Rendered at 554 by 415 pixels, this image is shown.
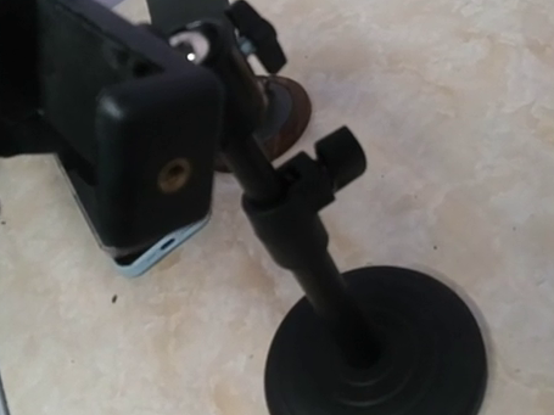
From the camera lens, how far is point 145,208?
0.389ft

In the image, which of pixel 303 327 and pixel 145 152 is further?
pixel 303 327

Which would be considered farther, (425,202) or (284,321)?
(425,202)

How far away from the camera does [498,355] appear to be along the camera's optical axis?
0.288m

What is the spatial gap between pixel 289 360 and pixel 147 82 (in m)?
0.227

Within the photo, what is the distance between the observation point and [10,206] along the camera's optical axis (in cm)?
50.9

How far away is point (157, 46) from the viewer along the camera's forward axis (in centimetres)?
12.6

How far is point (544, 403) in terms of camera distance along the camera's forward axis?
0.871 ft

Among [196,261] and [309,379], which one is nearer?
[309,379]

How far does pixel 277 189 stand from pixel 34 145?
8.8cm

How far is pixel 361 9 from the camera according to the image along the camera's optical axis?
50.3 cm

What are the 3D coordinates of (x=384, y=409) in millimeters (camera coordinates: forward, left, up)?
(277, -49, -93)

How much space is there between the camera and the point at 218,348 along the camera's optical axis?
0.348 m

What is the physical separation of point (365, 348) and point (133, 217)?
0.184m

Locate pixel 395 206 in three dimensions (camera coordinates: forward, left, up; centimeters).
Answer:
(36.6, -7.0, 0.1)

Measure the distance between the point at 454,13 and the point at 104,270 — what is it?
0.322m

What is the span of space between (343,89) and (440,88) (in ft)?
0.235

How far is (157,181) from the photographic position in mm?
118

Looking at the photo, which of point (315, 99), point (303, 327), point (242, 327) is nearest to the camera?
point (303, 327)

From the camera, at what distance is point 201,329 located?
14.21 inches

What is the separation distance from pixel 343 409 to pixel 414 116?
0.207 metres

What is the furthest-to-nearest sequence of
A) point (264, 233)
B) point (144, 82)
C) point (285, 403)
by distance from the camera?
point (285, 403) → point (264, 233) → point (144, 82)

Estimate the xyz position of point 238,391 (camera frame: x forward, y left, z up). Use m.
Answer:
(0.328, 0.021, -0.099)
